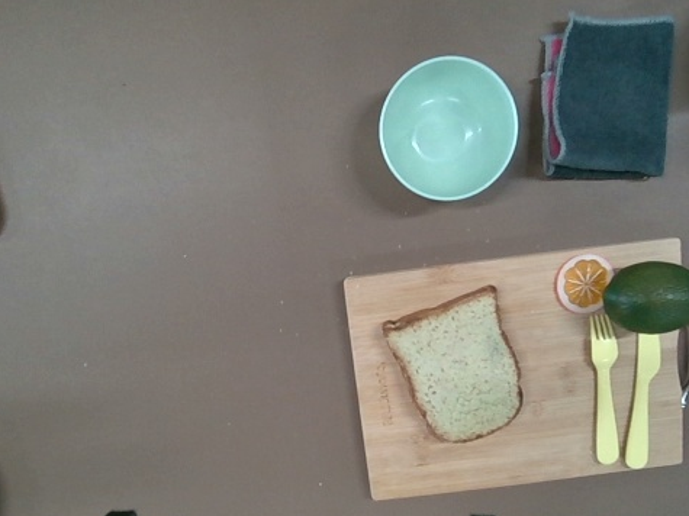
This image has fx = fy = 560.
If only a small patch of counter is free, is the green bowl near (450,125) the better one to put there rather than the small orange slice near (582,279)?
A. yes
B. no
B
Where, right or left, would the cutting board near (547,444) be in a left-right mirrored copy of the picture?
A. right
B. left
B
Is it false that the green bowl near (450,125) is bigger than the small orange slice near (582,279) in real life?
A. no
B. yes
A
